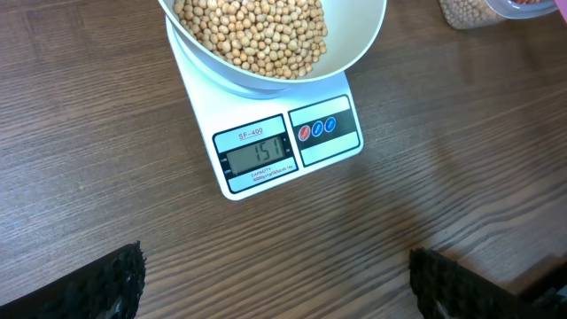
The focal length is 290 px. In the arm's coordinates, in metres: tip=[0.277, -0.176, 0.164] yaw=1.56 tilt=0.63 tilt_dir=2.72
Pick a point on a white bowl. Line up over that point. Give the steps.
White bowl: at (353, 16)
Where the gripper would land: (229, 217)
Error right in the image ≈ 0.085 m
Error up in the image ≈ 0.167 m
Image right, in the arm's axes = (cos(yaw), sin(yaw)) = (cos(1.56), sin(1.56)) = (0.011, 1.000)
Image up, in the arm's axes = (-sin(yaw), cos(yaw)) = (-1.000, 0.011)
Move = error right * image right + error up * image up = 0.085 * (0.011, 1.000) + 0.167 * (-1.000, 0.011) = (-0.166, 0.087) m
New position = tip + move = (0.277, -0.176) + (-0.166, 0.087) = (0.111, -0.089) m
Length of the move = sqrt((-0.166)^2 + 0.087^2) = 0.187 m
Lined up already (within 0.02 m)? 0.187 >= 0.02, so no
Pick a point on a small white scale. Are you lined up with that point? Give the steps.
Small white scale: at (278, 136)
Where the gripper would land: (229, 217)
Error right in the image ≈ 0.039 m
Error up in the image ≈ 0.074 m
Image right, in the arm's axes = (cos(yaw), sin(yaw)) = (cos(1.56), sin(1.56)) = (0.011, 1.000)
Image up, in the arm's axes = (-sin(yaw), cos(yaw)) = (-1.000, 0.011)
Move = error right * image right + error up * image up = 0.039 * (0.011, 1.000) + 0.074 * (-1.000, 0.011) = (-0.074, 0.040) m
New position = tip + move = (0.277, -0.176) + (-0.074, 0.040) = (0.203, -0.136) m
Length of the move = sqrt((-0.074)^2 + 0.040^2) = 0.084 m
Lined up (within 0.02 m)? 0.084 >= 0.02, so no
